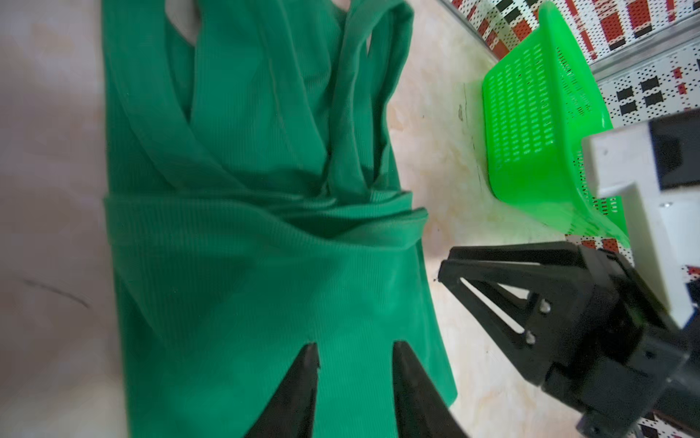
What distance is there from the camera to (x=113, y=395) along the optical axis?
106 mm

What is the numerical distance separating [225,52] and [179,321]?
0.436 ft

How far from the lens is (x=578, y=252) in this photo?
0.533 feet

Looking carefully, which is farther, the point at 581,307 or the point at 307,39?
the point at 307,39

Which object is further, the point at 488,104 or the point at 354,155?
the point at 488,104

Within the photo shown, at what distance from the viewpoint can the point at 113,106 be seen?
11.5 centimetres

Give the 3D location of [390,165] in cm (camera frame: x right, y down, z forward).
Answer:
(3.2, -4.1, 21.3)

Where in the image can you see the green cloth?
[246, 246]

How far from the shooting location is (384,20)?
7.50 inches

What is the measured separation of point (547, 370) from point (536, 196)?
223 millimetres

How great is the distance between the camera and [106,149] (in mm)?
116

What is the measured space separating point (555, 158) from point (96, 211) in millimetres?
370

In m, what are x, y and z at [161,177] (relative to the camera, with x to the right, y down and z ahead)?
(-0.094, -0.018, 0.120)

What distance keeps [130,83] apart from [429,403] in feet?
0.565

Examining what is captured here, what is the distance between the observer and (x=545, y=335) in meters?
0.140

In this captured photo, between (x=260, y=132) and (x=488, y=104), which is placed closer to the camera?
(x=260, y=132)

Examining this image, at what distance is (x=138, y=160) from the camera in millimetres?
117

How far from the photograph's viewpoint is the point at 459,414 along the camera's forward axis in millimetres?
237
